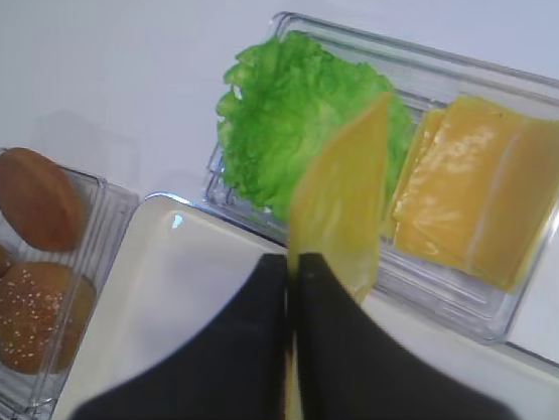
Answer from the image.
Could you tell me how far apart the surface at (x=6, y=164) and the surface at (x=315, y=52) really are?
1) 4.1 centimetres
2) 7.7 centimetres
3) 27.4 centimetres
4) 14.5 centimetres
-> 3)
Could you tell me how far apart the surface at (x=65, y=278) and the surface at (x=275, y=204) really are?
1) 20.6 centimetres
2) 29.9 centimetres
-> 1)
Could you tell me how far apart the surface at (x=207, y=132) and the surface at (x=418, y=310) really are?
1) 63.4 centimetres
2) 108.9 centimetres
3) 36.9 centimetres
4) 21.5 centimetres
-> 4)
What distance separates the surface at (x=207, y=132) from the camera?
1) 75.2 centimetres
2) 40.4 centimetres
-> 2)
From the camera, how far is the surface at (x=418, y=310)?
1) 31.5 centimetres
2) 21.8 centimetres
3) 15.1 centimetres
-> 1)
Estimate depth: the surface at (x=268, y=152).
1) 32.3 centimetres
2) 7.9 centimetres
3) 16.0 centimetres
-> 1)
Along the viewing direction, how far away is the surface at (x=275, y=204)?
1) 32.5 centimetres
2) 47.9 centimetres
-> 1)
